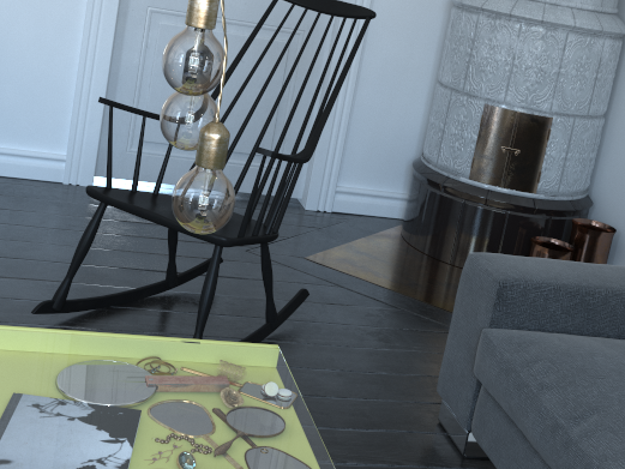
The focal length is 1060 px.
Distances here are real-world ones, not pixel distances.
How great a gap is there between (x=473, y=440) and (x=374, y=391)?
33cm

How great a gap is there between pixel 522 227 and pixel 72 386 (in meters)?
6.68

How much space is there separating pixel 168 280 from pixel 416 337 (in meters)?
0.82

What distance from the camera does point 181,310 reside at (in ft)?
10.9

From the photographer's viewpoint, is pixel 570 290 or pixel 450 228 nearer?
pixel 570 290

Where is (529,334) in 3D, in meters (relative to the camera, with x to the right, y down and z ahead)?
(0.52, 0.24, 2.55)

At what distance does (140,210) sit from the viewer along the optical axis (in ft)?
9.45

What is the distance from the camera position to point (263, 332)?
125 inches

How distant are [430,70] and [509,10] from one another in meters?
0.70

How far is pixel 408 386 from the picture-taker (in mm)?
3073

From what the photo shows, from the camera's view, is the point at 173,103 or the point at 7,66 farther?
the point at 7,66

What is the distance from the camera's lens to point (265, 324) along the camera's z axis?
3203 mm

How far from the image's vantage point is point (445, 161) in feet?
14.0

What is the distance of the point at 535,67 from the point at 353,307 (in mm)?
1204

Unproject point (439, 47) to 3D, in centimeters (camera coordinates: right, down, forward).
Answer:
(56, -82, 460)

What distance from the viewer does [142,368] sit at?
407 inches

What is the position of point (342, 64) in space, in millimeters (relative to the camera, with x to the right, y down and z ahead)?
(129, -732, 4494)

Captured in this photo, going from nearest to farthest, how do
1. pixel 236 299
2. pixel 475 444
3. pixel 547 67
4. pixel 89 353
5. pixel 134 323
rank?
pixel 475 444 → pixel 134 323 → pixel 236 299 → pixel 547 67 → pixel 89 353

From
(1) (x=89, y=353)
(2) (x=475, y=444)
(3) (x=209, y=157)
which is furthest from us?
(1) (x=89, y=353)

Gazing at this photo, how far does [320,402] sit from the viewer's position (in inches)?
113

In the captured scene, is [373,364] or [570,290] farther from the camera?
[373,364]

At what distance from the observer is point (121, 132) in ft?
14.6

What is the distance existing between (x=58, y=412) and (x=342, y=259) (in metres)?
6.47
